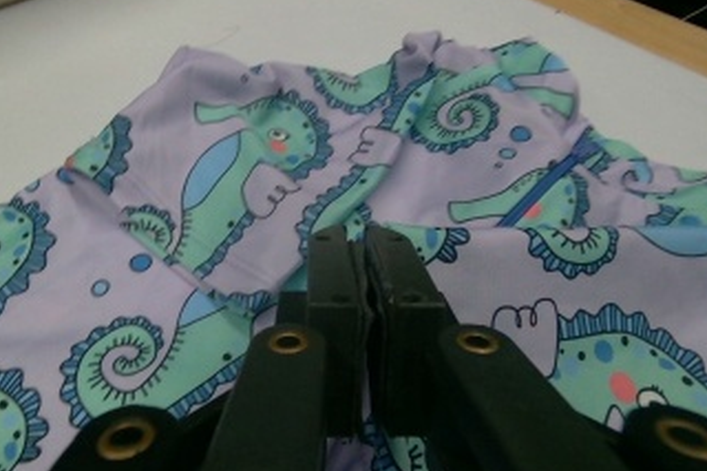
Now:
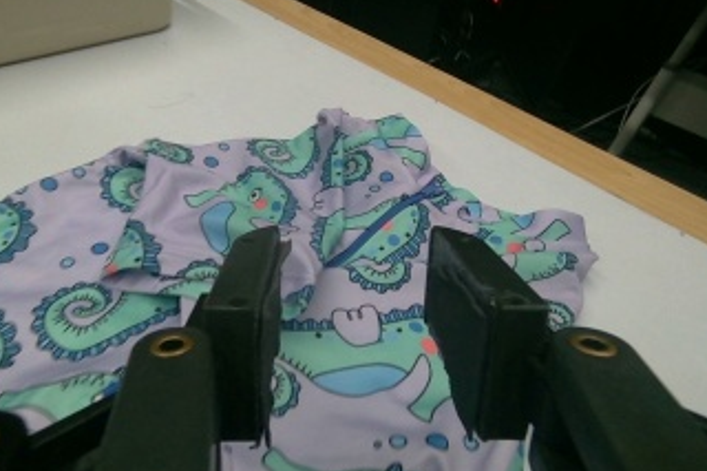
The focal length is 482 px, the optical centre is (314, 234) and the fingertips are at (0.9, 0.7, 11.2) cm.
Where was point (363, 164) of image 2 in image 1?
[484, 116]
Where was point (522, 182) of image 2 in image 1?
[697, 122]
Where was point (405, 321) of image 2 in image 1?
[591, 338]
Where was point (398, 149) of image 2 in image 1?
[534, 91]
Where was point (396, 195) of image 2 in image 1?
[542, 164]
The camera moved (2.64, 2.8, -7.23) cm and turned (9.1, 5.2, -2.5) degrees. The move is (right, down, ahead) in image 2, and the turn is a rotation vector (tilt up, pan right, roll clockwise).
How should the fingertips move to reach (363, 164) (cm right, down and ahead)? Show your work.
Match in image 1: (484, 116)
Lens distortion: small
Without the rotation = (484, 116) rotated by (-9.1, -5.2, 2.5) degrees = (436, 203)
Shift in x = 436 − 363 = 73 px
Pixels from centre = 436 − 314 = 122 px
Depth = (focal length × move right − pixels from centre × move ahead) ÷ shift = (482 × 2.64 − 122 × (-7.23)) ÷ 73 = (1272.48 − (-882.06)) ÷ 73 = 2154.54 ÷ 73 = 29.5 cm
Right of the camera = (x − centre x) × depth ÷ focal length = (363 − 314) × 29.5 ÷ 482 = 3.0 cm
Down from the camera = (y − centre y) × depth ÷ focal length = (164 − 234) × 29.5 ÷ 482 = -4.3 cm
Offset = (right, down, depth) − fingertips = (3.0, -4.3, 29.5) − (0.9, 0.7, 11.2) = (2.1, -5.0, 18.3) cm
Between the fingers? no
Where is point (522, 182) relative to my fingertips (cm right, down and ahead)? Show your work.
Match in image 1: (697, 122)
Lens distortion: small
Without the rotation = (697, 122) rotated by (-9.1, -5.2, 2.5) degrees = (626, 219)
Shift in x = 626 − 522 = 104 px
Pixels from centre = 626 − 314 = 312 px
Depth = (focal length × move right − pixels from centre × move ahead) ÷ shift = (482 × 2.64 − 312 × (-7.23)) ÷ 104 = (1272.48 − (-2255.76)) ÷ 104 = 3528.24 ÷ 104 = 33.9 cm
Right of the camera = (x − centre x) × depth ÷ focal length = (522 − 314) × 33.9 ÷ 482 = 14.6 cm
Down from the camera = (y − centre y) × depth ÷ focal length = (182 − 234) × 33.9 ÷ 482 = -3.7 cm
Offset = (right, down, depth) − fingertips = (14.6, -3.7, 33.9) − (0.9, 0.7, 11.2) = (13.7, -4.4, 22.7) cm
Between the fingers? no
